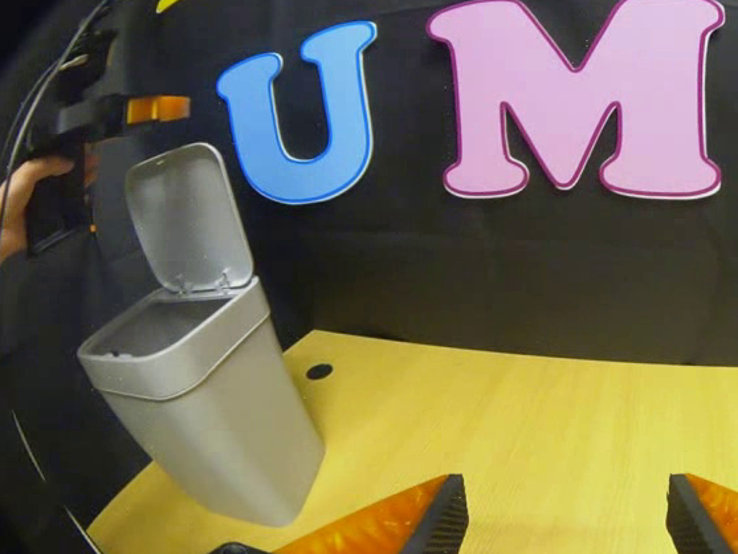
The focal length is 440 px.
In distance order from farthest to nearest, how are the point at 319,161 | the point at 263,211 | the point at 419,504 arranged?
the point at 263,211, the point at 319,161, the point at 419,504

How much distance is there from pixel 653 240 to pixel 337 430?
0.552 meters

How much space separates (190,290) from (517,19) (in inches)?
21.90

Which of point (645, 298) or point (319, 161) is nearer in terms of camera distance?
point (645, 298)

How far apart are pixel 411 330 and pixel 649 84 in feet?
1.923

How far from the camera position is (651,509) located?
315mm

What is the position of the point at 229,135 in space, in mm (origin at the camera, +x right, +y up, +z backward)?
(-298, 297, -756)

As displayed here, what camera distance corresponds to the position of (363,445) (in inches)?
22.18

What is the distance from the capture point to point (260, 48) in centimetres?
64.5

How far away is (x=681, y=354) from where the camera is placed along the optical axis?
50.4 cm

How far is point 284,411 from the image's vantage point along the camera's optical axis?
1.659 feet

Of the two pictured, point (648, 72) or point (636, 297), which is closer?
point (648, 72)

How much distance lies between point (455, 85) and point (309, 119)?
0.255m

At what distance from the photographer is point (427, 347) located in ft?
2.496

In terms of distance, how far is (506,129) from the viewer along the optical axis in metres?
0.490

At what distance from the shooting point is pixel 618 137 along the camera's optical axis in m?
0.417

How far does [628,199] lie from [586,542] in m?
0.471

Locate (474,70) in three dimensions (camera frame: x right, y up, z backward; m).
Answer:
(0.108, 0.303, -0.479)

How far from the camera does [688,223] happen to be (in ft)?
1.367

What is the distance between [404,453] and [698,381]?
460mm

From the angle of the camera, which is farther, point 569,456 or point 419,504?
point 569,456

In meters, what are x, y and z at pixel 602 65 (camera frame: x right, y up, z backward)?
(0.242, 0.297, -0.391)

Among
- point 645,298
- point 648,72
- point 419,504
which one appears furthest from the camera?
point 645,298
